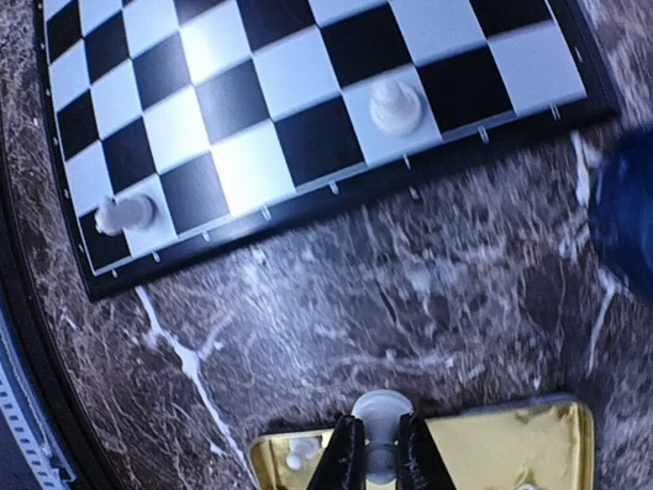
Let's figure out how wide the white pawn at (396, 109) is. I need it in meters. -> 0.020 m.
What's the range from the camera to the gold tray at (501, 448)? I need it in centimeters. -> 18.6 cm.
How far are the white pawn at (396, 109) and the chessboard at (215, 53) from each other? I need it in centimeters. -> 8.8 cm.
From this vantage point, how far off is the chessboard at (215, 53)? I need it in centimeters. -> 17.2 cm.
